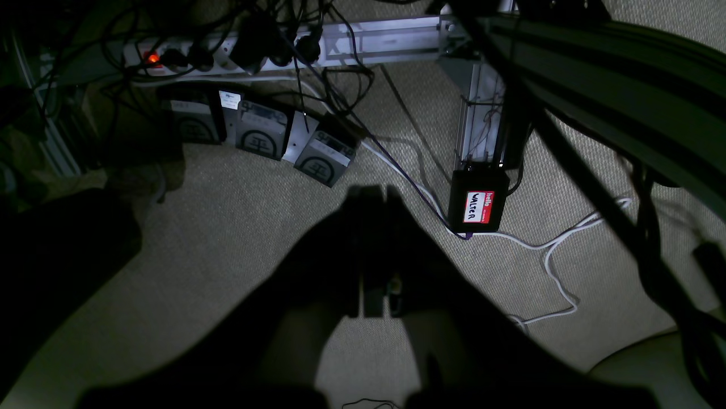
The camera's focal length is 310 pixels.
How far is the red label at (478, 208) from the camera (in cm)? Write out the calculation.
True span ≈ 6.8 cm
Endpoints: (477, 223), (480, 190)
Span in the image = √((480 − 477)² + (223 − 190)²) = 33 px
Depth = focal length × true span ÷ span in the image = 310 × 6.8 ÷ 33 = 63.9 cm
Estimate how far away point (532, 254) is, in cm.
79.2
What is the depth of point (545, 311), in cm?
91.2
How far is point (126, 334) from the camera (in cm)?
105.4
